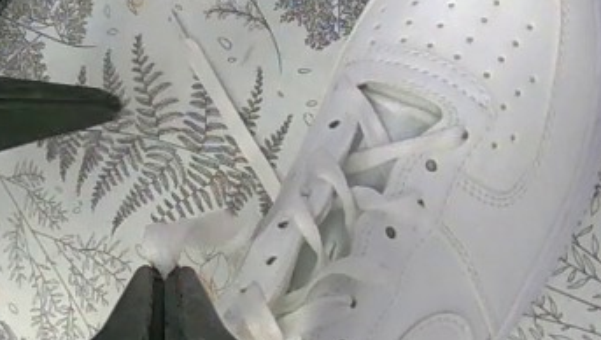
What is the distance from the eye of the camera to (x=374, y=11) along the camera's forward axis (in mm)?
279

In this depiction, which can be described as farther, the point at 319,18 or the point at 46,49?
the point at 46,49

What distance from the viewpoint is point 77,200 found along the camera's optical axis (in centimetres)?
38.7

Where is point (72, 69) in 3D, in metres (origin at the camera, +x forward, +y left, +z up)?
(0.397, 0.123, 0.055)

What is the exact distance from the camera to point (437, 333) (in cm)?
24.6

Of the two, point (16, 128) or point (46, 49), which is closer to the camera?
point (16, 128)

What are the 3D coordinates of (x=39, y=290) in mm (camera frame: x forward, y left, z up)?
(390, 141, -65)

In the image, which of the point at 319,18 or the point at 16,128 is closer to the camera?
the point at 16,128

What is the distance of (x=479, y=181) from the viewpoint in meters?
0.253

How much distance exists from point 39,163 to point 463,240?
0.801 ft

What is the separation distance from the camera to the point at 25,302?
39.3 cm

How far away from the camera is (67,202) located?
1.274 ft

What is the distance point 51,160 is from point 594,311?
26.6 cm

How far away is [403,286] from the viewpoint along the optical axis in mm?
240

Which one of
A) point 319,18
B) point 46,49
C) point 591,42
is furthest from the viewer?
point 46,49

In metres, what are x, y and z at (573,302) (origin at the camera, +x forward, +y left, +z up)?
(0.298, -0.098, -0.049)

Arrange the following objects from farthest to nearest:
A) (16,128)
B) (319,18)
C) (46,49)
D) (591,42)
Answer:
(46,49), (319,18), (591,42), (16,128)

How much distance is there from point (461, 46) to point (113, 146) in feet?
0.638

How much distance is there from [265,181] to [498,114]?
12.3cm

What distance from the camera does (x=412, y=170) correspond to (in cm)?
24.7

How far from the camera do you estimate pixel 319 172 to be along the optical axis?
24.6cm

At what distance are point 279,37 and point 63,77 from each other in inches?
4.97

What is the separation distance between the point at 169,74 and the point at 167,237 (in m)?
0.081
